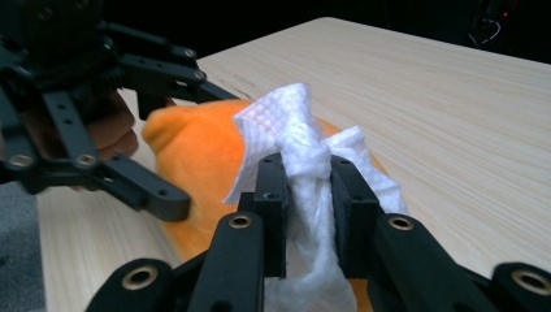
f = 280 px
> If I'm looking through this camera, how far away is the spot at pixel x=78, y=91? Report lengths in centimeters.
15.1 cm
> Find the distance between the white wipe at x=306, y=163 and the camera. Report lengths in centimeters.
8.9 cm
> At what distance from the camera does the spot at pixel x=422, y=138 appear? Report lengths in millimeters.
290 mm
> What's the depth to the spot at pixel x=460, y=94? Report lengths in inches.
13.6 in
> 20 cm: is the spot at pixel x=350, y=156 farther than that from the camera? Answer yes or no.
no
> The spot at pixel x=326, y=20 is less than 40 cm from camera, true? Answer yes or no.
no
